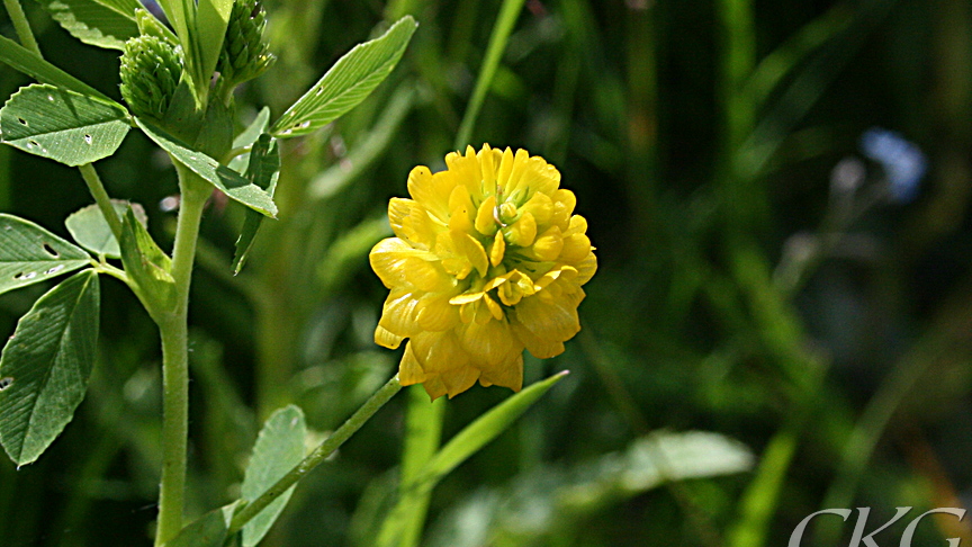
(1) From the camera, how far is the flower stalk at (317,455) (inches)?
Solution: 6.4in
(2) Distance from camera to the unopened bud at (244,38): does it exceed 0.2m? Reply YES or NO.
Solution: NO
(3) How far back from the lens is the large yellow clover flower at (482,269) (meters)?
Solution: 0.150m
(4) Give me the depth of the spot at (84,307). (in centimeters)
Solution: 16.8cm
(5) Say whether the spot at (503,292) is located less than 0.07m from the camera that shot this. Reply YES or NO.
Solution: NO
